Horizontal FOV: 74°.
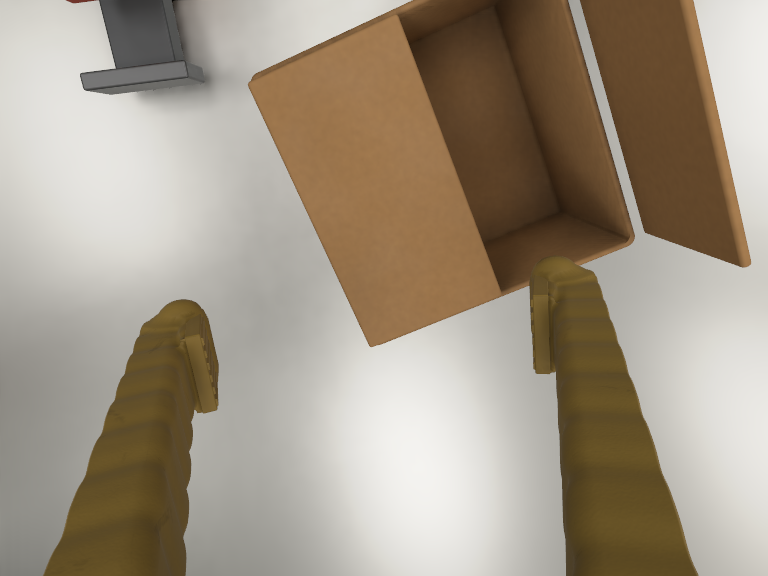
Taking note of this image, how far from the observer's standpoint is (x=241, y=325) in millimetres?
469

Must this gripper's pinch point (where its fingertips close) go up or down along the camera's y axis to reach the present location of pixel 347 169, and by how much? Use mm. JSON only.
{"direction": "up", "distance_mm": 83}

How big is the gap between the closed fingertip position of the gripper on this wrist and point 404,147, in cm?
11.2

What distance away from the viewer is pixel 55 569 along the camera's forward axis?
3.44 inches

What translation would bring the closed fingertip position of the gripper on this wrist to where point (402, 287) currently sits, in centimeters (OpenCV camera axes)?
(1.7, -1.5, 8.2)

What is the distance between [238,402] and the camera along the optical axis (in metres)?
0.49

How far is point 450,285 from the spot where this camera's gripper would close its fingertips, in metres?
0.10

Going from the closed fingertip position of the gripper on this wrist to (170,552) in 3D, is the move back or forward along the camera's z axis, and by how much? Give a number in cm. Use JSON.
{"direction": "back", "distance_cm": 12.6}

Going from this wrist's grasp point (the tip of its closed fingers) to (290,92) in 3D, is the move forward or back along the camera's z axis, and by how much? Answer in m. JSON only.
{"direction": "forward", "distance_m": 0.049}

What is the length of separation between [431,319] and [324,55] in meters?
0.16

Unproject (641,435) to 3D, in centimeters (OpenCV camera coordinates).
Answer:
(5.2, 3.0, 10.4)

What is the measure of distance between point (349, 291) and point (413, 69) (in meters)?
0.13

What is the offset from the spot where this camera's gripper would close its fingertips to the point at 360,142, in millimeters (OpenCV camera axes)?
(-8, -97, 57)

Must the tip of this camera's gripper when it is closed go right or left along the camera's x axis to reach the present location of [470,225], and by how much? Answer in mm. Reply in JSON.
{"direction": "right", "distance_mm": 57}

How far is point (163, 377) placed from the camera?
0.16 meters

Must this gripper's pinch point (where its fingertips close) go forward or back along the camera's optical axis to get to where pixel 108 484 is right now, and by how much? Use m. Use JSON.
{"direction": "back", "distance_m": 0.124}

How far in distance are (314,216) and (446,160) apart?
83 mm

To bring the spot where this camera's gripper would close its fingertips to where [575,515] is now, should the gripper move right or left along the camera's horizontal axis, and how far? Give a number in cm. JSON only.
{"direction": "right", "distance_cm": 3.9}

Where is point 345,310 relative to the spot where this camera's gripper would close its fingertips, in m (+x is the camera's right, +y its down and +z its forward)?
(-0.029, 0.006, 0.233)

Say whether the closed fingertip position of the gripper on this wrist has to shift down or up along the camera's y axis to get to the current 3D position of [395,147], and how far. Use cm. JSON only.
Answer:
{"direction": "up", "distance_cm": 9.4}
